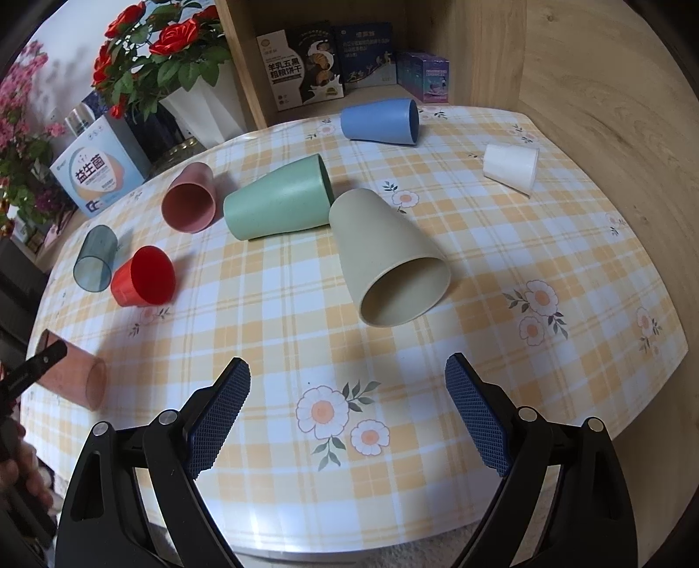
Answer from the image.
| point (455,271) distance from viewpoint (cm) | 22.8 |
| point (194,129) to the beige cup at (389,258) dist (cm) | 50.0 |
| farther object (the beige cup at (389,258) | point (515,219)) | point (515,219) |
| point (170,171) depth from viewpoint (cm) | 44.4 |
